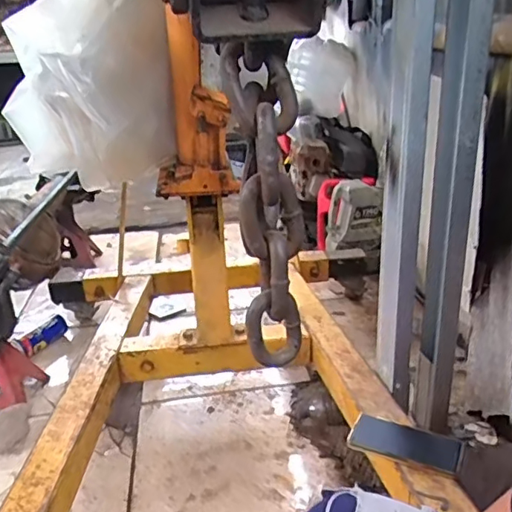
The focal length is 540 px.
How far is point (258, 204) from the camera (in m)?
0.29
